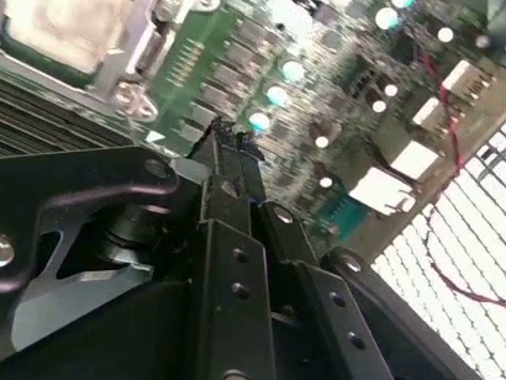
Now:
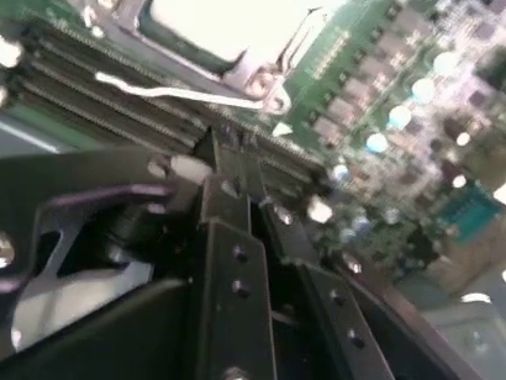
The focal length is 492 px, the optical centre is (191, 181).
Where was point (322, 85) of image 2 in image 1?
[186, 93]
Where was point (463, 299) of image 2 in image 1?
hidden
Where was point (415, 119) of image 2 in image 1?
[281, 123]
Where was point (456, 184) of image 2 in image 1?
[323, 185]
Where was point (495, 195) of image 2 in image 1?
[352, 195]
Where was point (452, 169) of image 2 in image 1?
[322, 170]
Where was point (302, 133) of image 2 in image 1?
[174, 139]
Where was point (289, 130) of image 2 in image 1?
[161, 136]
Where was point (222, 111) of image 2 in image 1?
[95, 120]
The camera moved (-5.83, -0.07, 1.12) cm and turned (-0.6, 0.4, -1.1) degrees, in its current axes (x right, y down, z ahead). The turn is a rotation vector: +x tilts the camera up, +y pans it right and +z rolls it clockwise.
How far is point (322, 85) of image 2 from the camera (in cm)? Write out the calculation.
Same point in image 1: (186, 93)
Lens distortion: small
With the camera's turn undone = (186, 93) rotated by (0.6, -0.4, 1.1) degrees = (184, 88)
Parallax in x = 184 - 322 = -138 px
Pixels from centre = 184 - 191 = -7 px
Depth = (focal length * move right - pixels from centre * move ahead) / parallax = (492 * (-5.83) - (-7) * 1.12) / (-138) = (-2868.36 - (-7.84)) / (-138) = -2860.52 / (-138) = 20.7 cm
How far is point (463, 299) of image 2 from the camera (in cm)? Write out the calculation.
Same point in image 1: hidden, so can't triangulate
Depth: about 22.0 cm
